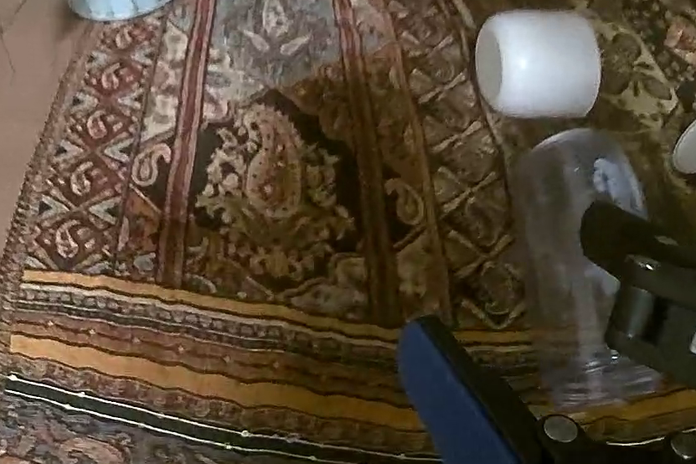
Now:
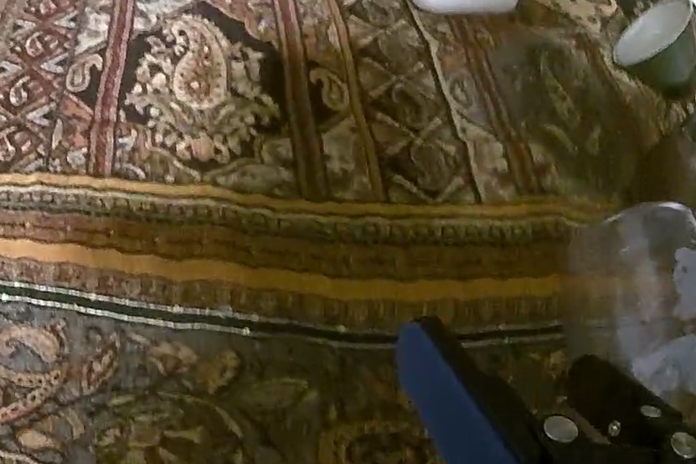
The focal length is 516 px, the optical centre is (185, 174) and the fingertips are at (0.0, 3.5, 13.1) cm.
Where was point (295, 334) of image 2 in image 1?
[357, 462]
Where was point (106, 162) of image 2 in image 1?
[176, 271]
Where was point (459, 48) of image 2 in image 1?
[529, 154]
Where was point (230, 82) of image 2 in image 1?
[306, 189]
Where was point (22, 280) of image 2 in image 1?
[86, 390]
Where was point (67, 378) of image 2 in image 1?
out of view
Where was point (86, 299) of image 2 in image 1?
[153, 416]
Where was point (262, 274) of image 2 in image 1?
[330, 401]
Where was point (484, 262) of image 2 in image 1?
[539, 390]
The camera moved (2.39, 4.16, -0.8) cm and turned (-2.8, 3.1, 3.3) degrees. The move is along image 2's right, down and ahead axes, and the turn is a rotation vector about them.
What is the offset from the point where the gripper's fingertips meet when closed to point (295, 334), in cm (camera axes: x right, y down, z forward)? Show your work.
Match in image 1: (357, 462)
Lens distortion: too large to triangulate
Depth ≈ 20.0 cm
Right of the camera ≈ 4.5 cm
Down from the camera ≈ 6.5 cm
Offset = (right, down, depth) - fingertips = (4.5, 6.5, 20.0) - (0.0, 3.5, 13.1) = (4.5, 3.0, 6.9) cm
Between the fingers? no
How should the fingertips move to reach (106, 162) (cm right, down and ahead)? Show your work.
Match in image 1: (176, 271)
Lens distortion: small
With the camera's turn undone = (176, 271) rotated by (2.8, -3.1, -3.3) degrees = (153, 246)
Shift in y = 246 - 162 = 84 px
Pixels from centre = 246 - 174 = 72 px
Depth = (focal length × move down - pixels from centre × move ahead) / shift = (516 × 4.16 - 72 × (-0.8)) / 84 = (2146.56 - (-57.6)) / 84 = 2204.16 / 84 = 26.2 cm
Right of the camera = (x - centre x) × depth / focal length = (106 - 185) × 26.2 / 516 = -4.0 cm
Down from the camera = (y - centre y) × depth / focal length = (162 - 174) × 26.2 / 516 = -0.6 cm
Offset = (right, down, depth) - fingertips = (-4.0, -0.6, 26.2) - (0.0, 3.5, 13.1) = (-4.0, -4.1, 13.1) cm
Between the fingers? no
